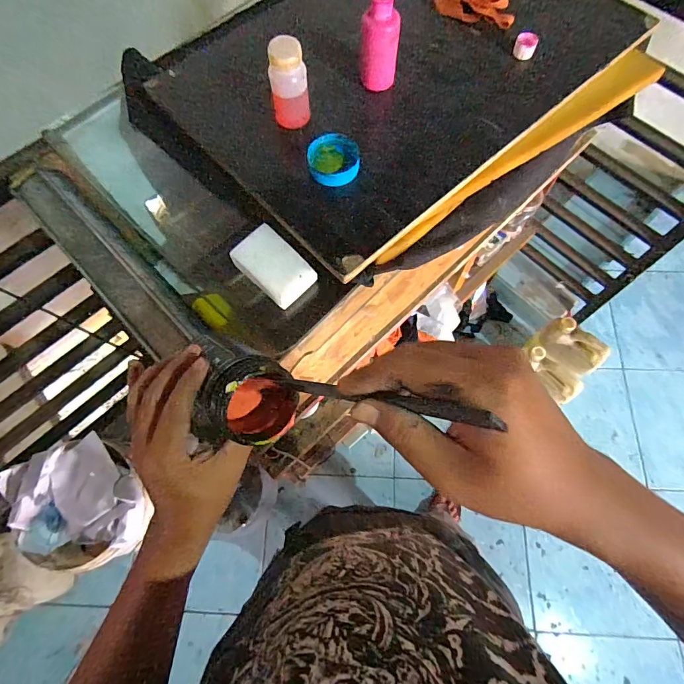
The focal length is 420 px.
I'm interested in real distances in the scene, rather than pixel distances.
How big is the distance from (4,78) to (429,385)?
1.90 m

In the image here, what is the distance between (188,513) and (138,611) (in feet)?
0.26

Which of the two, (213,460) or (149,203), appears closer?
(213,460)

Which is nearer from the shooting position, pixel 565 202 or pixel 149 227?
pixel 149 227

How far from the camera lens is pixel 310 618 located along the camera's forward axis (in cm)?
29.8

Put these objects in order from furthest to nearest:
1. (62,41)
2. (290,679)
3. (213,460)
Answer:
(62,41)
(213,460)
(290,679)

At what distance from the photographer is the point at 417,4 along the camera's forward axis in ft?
1.91

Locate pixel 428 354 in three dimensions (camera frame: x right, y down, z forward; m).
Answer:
(0.038, 0.006, 0.183)

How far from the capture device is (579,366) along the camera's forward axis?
47.16 inches

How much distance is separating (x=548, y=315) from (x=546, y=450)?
55.26 inches

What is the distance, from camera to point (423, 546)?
15.12 inches

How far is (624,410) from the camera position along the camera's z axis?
1.36 meters

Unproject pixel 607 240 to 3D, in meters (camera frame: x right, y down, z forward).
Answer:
(0.758, -0.290, 1.195)

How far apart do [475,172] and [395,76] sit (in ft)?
0.58

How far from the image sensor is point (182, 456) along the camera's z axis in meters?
0.29

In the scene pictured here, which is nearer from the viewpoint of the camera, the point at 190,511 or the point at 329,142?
the point at 190,511

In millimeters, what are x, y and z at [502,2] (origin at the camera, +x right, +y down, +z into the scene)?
(224, -474, 585)

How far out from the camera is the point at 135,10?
1336 millimetres

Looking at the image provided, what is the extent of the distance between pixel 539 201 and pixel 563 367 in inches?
17.82

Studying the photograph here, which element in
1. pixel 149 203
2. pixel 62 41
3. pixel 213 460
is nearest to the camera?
pixel 213 460

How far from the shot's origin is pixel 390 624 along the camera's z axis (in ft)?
0.92

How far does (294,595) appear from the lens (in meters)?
0.34

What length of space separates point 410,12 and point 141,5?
1210 millimetres
